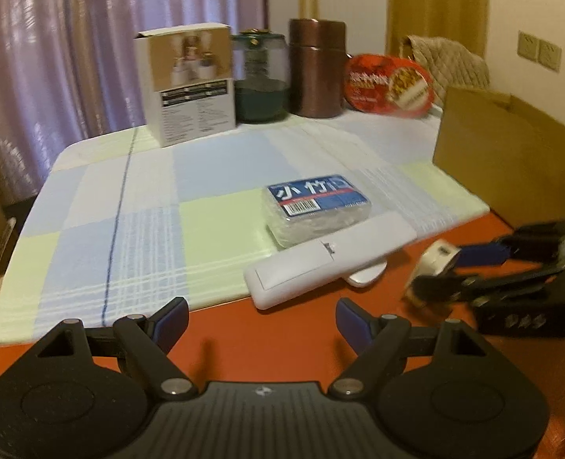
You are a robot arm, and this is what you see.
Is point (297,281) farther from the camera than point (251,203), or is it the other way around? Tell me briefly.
That would be point (251,203).
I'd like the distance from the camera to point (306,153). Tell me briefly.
I'd estimate 406 mm.
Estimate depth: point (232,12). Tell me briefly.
1075 mm, roughly.
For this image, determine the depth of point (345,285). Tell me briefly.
Depth: 230 mm.
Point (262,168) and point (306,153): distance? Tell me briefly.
Just about 76 mm.
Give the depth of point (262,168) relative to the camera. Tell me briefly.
Depth: 370 mm.
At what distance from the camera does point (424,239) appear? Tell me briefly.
Close to 275 mm.
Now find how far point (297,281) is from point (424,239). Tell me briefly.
The distance is about 153 mm.
